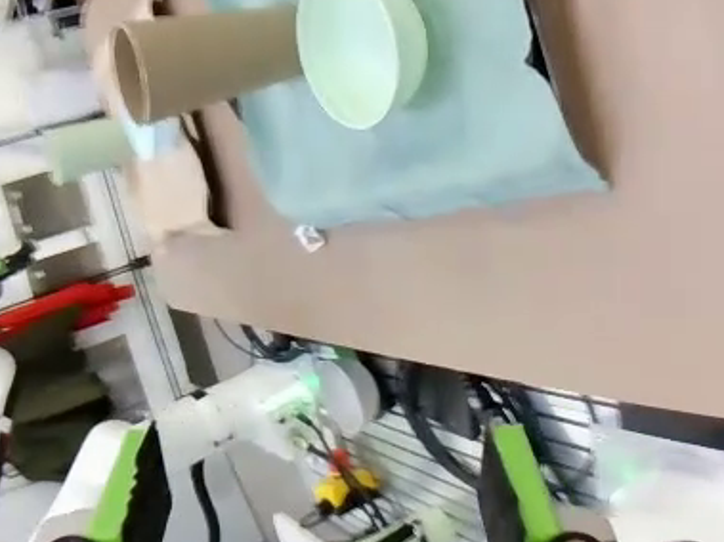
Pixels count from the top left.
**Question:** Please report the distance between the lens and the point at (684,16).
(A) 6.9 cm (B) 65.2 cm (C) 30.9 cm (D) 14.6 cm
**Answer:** C

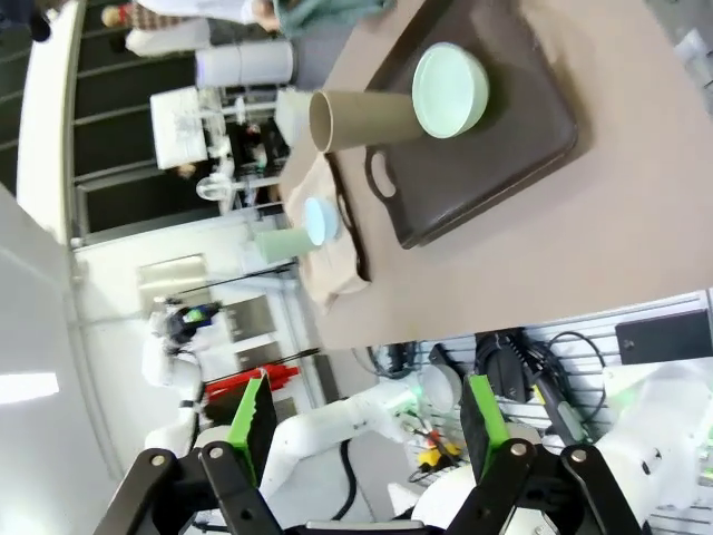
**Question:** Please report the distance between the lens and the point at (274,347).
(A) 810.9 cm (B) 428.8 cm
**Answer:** B

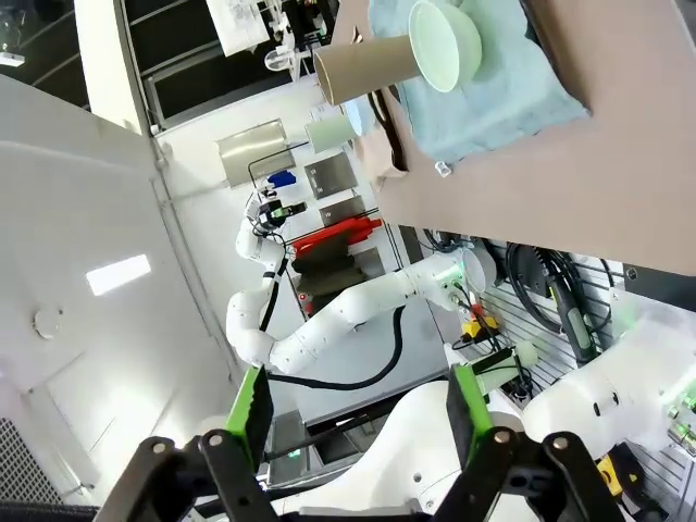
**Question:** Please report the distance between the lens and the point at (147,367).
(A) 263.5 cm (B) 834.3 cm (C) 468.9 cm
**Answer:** A

